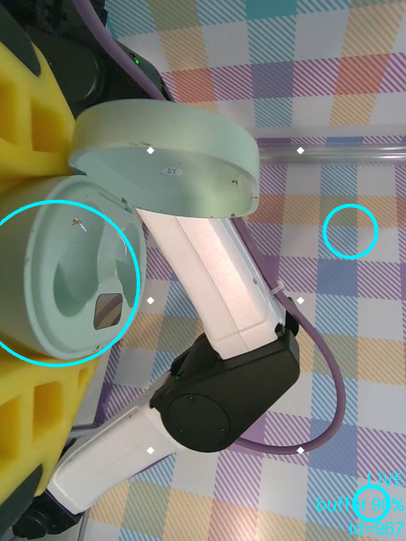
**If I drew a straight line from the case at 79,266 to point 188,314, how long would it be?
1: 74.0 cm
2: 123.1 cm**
1

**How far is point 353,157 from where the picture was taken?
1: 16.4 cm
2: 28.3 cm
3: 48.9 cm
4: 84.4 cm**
4

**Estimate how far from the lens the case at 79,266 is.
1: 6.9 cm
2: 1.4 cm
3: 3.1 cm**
1

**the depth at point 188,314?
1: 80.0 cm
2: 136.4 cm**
1

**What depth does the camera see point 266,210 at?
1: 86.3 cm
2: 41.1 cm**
1

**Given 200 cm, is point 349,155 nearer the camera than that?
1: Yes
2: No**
1

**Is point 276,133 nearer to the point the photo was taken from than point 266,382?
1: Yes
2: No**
2

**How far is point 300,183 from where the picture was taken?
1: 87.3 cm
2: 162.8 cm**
1

